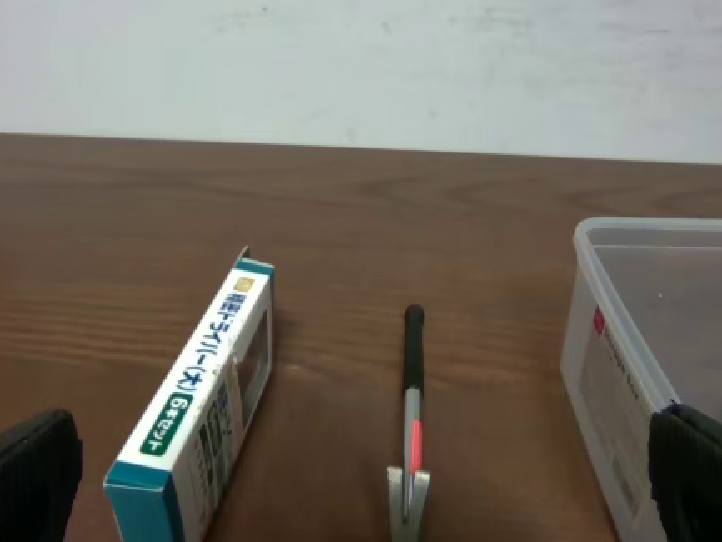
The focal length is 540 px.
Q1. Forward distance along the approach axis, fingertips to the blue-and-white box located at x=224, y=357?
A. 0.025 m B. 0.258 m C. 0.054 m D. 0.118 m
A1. D.

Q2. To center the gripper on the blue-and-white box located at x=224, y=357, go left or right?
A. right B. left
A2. B.

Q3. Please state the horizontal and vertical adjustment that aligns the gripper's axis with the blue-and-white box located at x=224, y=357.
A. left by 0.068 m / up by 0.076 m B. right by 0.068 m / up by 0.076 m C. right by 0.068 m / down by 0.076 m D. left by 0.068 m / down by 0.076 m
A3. D.

